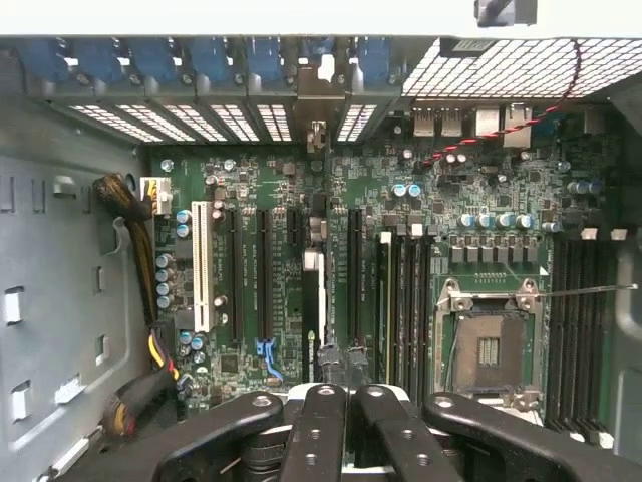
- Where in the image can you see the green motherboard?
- (252,171)
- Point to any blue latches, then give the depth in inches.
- (211,61), 5.6 in
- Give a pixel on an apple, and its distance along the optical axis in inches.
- There isn't an apple in this view.
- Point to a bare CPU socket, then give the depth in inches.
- (486,347), 10.9 in
